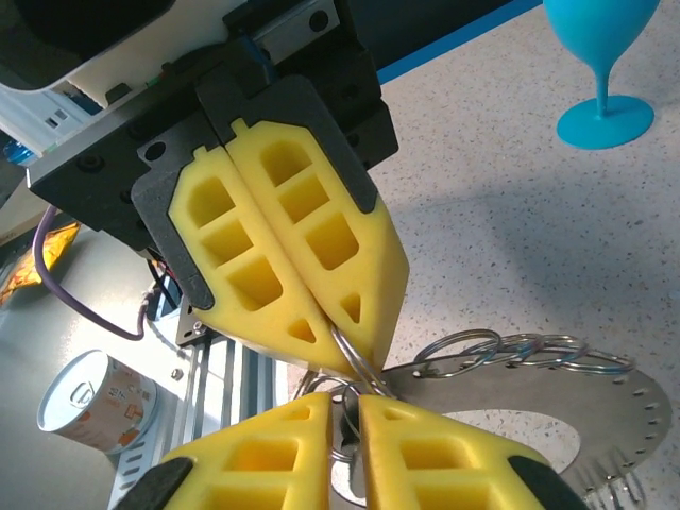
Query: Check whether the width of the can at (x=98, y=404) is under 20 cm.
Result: Yes
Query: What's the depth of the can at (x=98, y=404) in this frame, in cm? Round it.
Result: Around 34 cm
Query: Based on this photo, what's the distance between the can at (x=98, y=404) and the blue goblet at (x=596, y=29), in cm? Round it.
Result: Around 48 cm
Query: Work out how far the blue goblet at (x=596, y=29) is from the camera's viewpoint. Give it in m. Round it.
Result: Around 0.29 m
